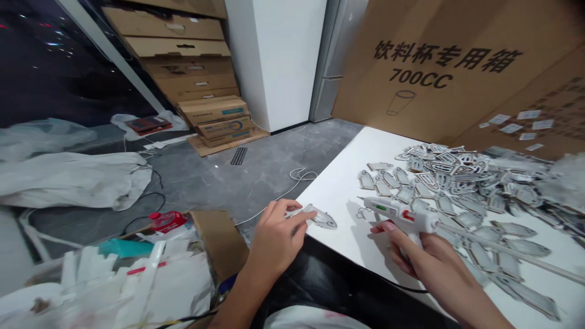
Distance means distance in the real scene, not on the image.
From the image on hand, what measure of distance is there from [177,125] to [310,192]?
64.98 inches

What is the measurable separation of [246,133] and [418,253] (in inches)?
62.82

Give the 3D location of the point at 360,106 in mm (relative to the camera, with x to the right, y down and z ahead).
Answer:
(249, -300, 588)

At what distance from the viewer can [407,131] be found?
1.901 feet

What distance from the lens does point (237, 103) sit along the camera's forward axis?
1.26 m

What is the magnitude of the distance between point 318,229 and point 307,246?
0.658 ft

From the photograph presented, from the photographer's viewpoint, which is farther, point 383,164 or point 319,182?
point 383,164

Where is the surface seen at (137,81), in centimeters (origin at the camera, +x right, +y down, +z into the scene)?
(-125.7, -84.5, 115.8)

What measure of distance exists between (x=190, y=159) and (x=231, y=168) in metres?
0.43

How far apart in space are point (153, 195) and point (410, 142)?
5.264ft

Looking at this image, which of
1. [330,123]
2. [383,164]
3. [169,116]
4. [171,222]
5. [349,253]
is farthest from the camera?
[330,123]

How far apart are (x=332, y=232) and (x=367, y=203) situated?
0.10m

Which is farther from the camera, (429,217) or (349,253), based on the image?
(349,253)

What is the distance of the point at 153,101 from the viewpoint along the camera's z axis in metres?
1.34

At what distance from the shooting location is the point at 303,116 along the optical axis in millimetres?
1855

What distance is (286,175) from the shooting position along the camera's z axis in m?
1.23

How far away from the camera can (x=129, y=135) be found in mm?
1243

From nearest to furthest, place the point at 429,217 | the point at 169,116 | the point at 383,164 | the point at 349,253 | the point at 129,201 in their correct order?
the point at 429,217
the point at 349,253
the point at 383,164
the point at 129,201
the point at 169,116

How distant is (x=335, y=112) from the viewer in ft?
2.17

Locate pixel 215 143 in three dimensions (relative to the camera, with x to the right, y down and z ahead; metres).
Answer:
(-0.803, -0.249, 1.436)

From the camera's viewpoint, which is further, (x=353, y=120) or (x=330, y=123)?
(x=330, y=123)

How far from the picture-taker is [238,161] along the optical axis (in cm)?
134.4

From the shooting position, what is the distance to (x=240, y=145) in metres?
1.53
